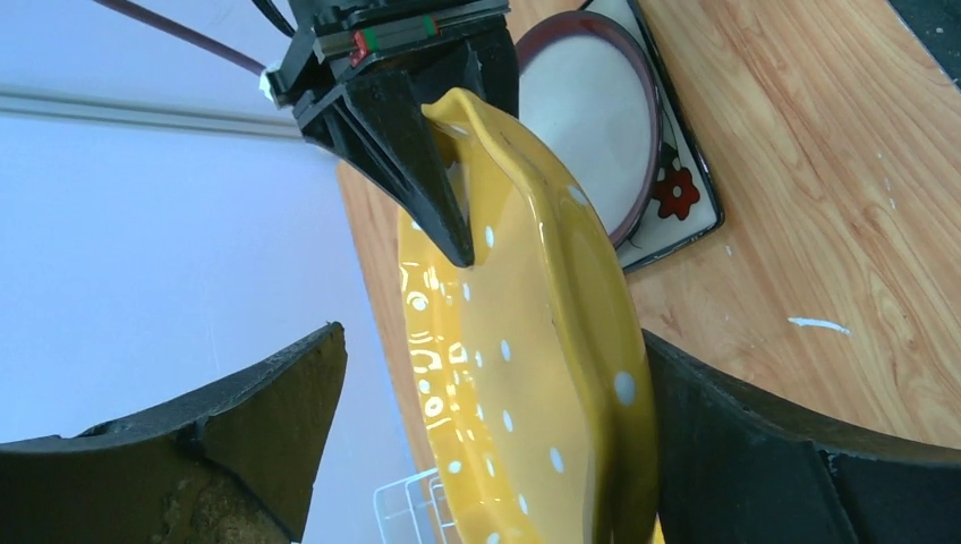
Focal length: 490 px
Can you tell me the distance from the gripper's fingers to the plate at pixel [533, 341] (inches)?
0.9 inches.

